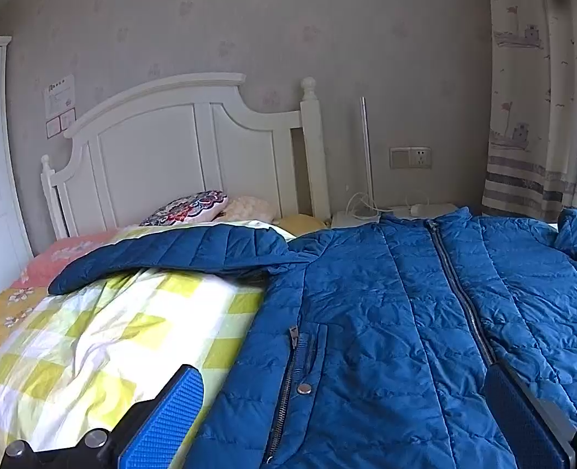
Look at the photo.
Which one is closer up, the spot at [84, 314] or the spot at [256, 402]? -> the spot at [256, 402]
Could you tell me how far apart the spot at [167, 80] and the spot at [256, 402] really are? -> 1425 millimeters
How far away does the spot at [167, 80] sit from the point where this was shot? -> 1322 millimeters
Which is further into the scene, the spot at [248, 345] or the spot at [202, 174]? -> the spot at [202, 174]
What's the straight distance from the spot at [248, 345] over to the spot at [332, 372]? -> 111 millimeters
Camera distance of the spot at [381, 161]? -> 1337 millimeters
